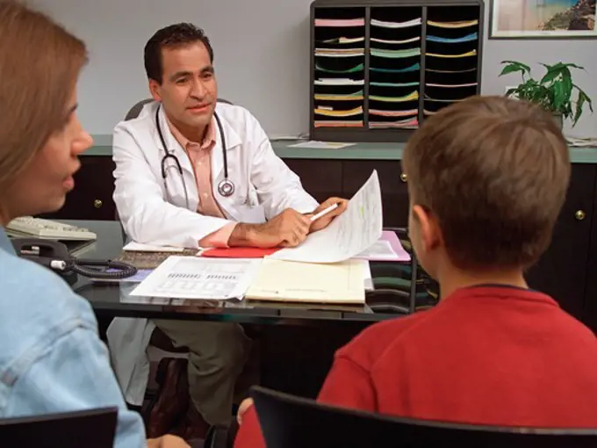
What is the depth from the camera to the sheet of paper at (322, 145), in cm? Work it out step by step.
Edge pixels: (291, 144), (350, 146)
Physical span parallel to the image plane ≈ 25.6 cm
Apparent span = √((350 - 291)² + (146 - 144)²) = 59 px
Focal length ≈ 640 px
Depth = focal length × physical span / apparent span = 640 × 25.6 / 59 = 277.7 cm
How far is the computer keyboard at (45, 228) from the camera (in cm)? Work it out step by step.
Edge pixels: (7, 224), (96, 234)
Physical span parallel to the image plane ≈ 21.3 cm
Apparent span = √((96 - 7)² + (234 - 224)²) = 90 px
Depth = focal length × physical span / apparent span = 640 × 21.3 / 90 = 151.5 cm
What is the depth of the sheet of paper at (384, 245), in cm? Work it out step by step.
Edge pixels: (355, 256), (410, 257)
Physical span parallel to the image plane ≈ 12.4 cm
Apparent span = √((410 - 355)² + (257 - 256)²) = 55 px
Depth = focal length × physical span / apparent span = 640 × 12.4 / 55 = 144.3 cm
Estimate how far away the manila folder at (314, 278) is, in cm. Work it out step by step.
Edge pixels: (251, 280), (364, 282)
Physical span parallel to the image plane ≈ 21.1 cm
Apparent span = √((364 - 251)² + (282 - 280)²) = 113 px
Depth = focal length × physical span / apparent span = 640 × 21.1 / 113 = 119.5 cm
